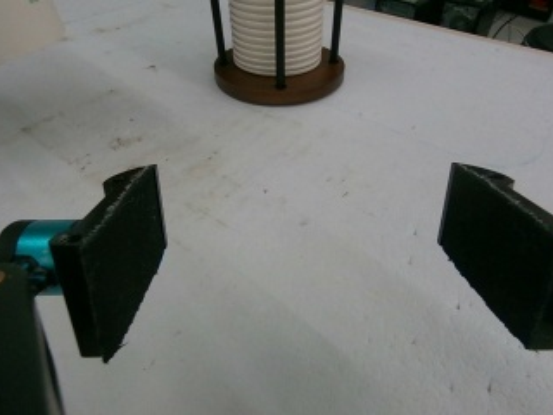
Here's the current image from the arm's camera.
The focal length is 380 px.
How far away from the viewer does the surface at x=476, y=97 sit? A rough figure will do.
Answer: roughly 0.28 m
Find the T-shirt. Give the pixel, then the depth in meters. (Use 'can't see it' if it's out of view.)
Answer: can't see it
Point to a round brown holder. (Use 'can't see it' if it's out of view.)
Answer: x=279, y=87
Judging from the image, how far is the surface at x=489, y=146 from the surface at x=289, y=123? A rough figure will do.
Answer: roughly 0.13 m
